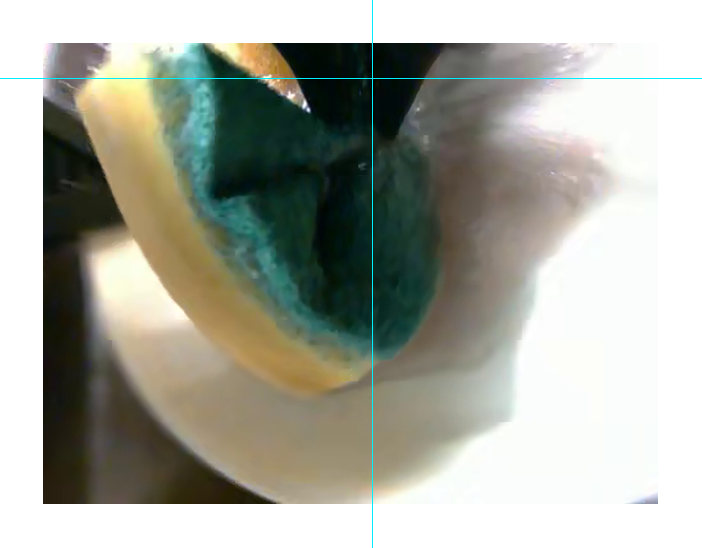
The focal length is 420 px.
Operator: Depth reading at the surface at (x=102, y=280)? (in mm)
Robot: approx. 142 mm
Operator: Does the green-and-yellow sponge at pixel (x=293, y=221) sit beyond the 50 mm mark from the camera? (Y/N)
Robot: Y
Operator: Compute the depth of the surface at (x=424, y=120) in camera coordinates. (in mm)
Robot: approx. 98 mm
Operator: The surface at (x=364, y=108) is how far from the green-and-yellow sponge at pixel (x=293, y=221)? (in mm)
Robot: approx. 25 mm
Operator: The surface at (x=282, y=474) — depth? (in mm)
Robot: approx. 97 mm
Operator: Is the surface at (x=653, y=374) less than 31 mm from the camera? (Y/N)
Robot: N
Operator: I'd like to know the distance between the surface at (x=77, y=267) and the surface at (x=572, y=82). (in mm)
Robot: approx. 163 mm
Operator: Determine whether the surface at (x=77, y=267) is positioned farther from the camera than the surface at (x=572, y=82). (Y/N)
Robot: Y
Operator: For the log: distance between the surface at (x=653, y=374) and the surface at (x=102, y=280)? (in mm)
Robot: approx. 155 mm
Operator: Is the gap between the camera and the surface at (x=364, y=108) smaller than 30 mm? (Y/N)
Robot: N
